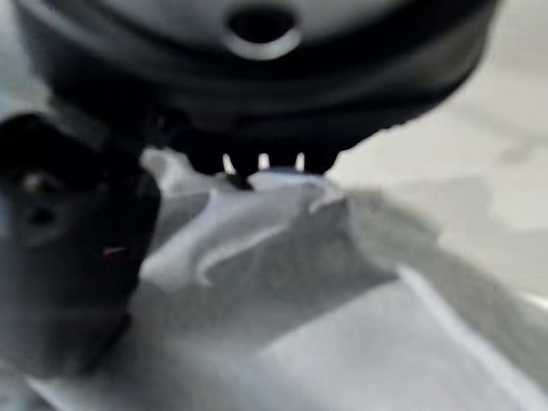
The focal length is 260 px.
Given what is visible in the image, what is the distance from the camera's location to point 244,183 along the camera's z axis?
136mm

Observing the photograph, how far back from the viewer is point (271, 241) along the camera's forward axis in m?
0.129

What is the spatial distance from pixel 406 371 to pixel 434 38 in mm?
135

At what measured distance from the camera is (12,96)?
17.8cm

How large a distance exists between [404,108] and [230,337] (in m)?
0.093

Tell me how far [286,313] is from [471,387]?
0.107 m

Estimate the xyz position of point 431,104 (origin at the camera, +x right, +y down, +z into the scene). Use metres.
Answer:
(0.039, -0.027, 0.063)

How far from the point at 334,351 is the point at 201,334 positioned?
0.200ft

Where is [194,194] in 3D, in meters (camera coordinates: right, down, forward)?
(-0.040, -0.010, 0.132)

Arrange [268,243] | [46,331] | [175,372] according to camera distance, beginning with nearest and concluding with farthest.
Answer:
[46,331], [175,372], [268,243]

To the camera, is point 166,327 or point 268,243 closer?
point 166,327

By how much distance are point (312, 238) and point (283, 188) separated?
0.031 meters

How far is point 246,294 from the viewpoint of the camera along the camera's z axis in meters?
0.113

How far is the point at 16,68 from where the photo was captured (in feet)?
0.608

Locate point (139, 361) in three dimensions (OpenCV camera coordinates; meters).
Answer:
(-0.041, 0.046, 0.080)

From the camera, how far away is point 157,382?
0.248ft

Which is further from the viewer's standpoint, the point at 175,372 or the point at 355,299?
the point at 355,299

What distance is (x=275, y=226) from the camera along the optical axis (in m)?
0.130

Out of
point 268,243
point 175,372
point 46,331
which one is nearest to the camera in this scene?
point 46,331

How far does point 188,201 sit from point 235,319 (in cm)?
6.1

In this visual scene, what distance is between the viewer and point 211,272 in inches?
4.40

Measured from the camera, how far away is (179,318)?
95 millimetres

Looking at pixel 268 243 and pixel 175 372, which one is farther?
pixel 268 243
